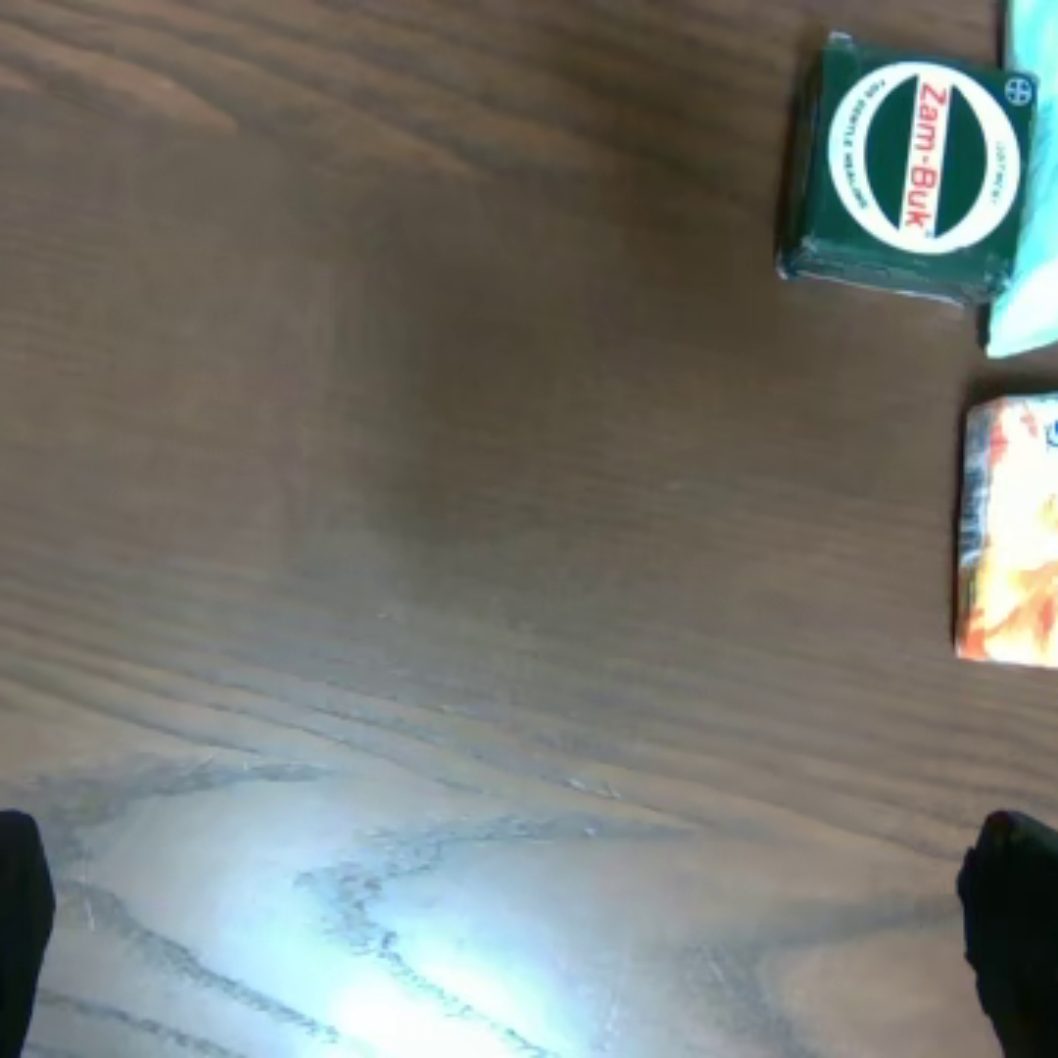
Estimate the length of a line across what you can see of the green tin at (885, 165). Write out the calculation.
True size ≈ 6.4 cm
Edges: (794, 153), (1024, 184)
Size in the image = √((1024 − 794)² + (184 − 153)²) = 232 px
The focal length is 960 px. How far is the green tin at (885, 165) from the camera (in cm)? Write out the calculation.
Depth = focal length × true size ÷ size in the image = 960 × 6.4 ÷ 232 = 26.5 cm
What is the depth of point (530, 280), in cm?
28.7
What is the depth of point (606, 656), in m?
0.280
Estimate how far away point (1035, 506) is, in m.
0.258
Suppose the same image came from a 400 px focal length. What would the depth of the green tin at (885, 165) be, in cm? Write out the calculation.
Depth = focal length × true size ÷ size in the image = 400 × 6.4 ÷ 232 = 11.0 cm
